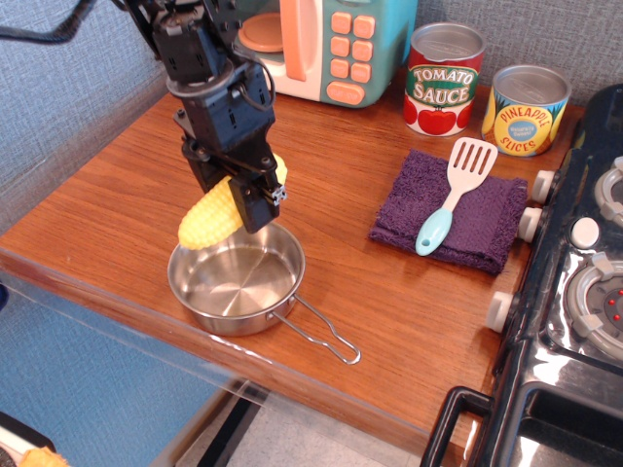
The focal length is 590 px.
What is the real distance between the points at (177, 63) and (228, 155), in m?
0.061
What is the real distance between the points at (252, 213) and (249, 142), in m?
0.046
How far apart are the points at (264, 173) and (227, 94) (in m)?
0.053
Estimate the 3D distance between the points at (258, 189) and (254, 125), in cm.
4.0
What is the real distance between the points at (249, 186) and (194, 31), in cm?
9.6
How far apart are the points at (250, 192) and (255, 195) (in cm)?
0.5
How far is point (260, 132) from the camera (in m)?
0.368
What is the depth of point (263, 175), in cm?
36.7
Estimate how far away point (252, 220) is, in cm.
38.6
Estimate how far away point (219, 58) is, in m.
0.336
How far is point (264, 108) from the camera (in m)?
0.370
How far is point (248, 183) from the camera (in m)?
0.362
